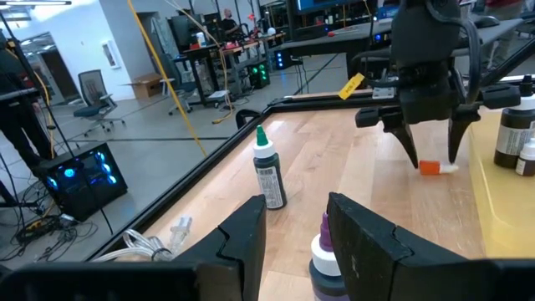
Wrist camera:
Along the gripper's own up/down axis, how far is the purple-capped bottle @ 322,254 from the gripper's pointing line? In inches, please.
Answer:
Nudge it 3.6 in down.
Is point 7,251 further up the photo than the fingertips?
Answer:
No.
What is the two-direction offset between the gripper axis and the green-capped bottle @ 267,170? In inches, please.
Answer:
It's 0.5 in left and 3.5 in down in the gripper's frame.
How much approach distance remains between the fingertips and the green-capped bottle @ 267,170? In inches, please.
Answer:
The green-capped bottle @ 267,170: 9.2 in.
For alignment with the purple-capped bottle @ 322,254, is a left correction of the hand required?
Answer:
No.
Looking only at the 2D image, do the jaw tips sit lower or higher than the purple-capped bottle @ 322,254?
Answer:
In the 2D image, the jaw tips appear higher than the purple-capped bottle @ 322,254.
